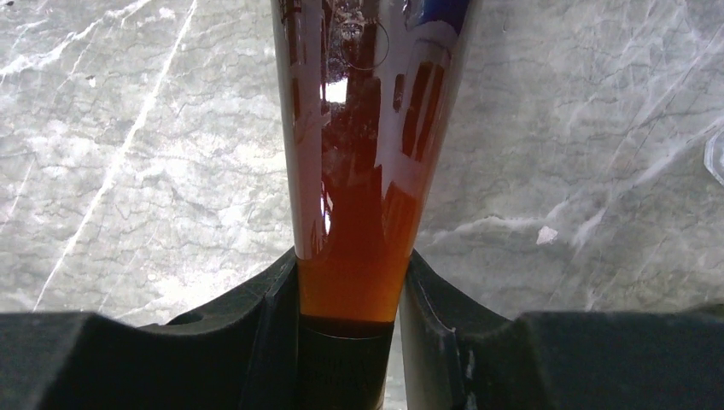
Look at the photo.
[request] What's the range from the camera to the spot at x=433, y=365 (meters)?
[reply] Estimated at 0.062 m.
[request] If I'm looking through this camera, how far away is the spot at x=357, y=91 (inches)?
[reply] Close to 3.8 in.
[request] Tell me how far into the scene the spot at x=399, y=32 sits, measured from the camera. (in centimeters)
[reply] It's 9.2 cm away.
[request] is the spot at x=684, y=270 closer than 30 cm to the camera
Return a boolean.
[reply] True
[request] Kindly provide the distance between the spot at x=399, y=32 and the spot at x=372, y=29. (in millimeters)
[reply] Just about 7 mm.
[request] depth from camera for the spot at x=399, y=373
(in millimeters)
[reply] 185 mm, roughly.
